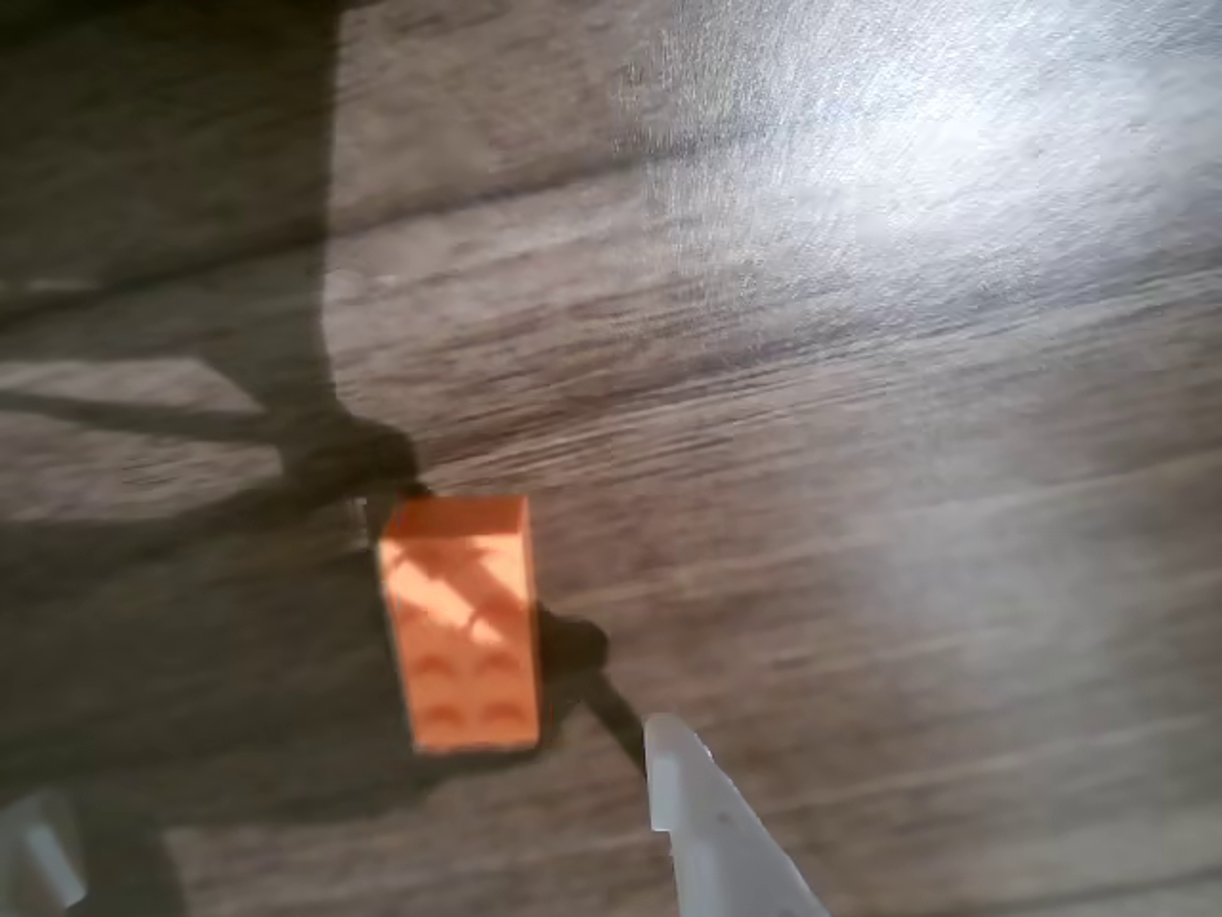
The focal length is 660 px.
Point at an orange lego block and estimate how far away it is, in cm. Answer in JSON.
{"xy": [455, 564], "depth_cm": 7.4}
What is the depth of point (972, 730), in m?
0.10
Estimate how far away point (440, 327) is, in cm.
7.4
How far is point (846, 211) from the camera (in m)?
0.07
